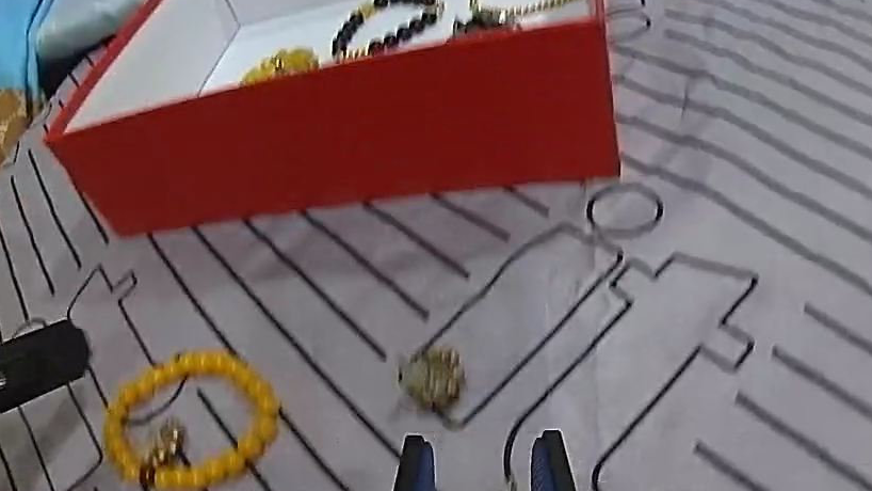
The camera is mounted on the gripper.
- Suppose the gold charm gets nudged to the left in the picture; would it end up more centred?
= no
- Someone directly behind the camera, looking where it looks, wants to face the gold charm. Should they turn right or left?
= left
